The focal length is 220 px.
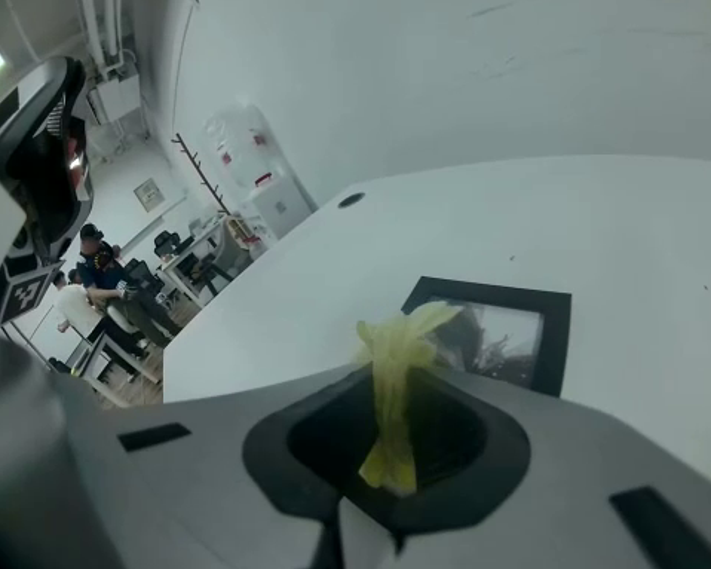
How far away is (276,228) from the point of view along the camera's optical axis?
1228mm

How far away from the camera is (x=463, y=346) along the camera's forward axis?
13.0cm

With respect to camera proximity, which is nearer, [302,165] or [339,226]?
[339,226]

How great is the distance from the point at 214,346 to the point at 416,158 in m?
0.727

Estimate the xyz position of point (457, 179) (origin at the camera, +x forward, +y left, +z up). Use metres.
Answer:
(0.318, -0.167, 0.174)

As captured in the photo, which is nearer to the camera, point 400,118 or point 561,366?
point 561,366

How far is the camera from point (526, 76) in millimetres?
277

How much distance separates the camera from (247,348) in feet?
0.854

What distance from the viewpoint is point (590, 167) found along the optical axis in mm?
172

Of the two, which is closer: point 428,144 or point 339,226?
point 339,226

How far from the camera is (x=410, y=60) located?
41.2 centimetres

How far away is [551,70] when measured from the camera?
0.230m

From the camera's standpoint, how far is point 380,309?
0.203m

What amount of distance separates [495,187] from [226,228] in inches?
70.64

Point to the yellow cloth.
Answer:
[398,381]

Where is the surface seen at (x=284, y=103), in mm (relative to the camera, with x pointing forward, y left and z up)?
(823, 362, 801)

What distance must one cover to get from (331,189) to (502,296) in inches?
42.19

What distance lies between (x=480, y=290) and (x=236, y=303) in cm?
36.1
